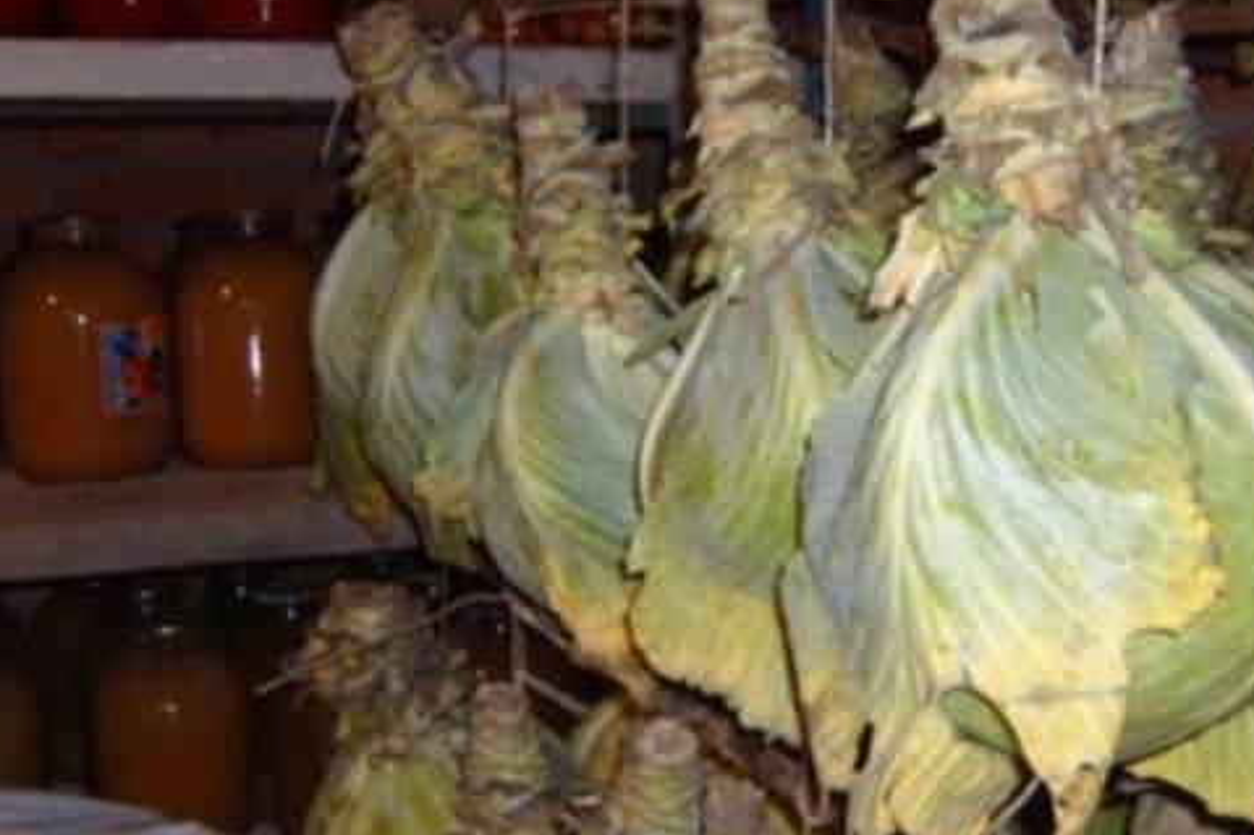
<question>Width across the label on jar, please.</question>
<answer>0.08 m.</answer>
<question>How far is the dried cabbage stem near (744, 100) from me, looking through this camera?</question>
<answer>1.41 m.</answer>
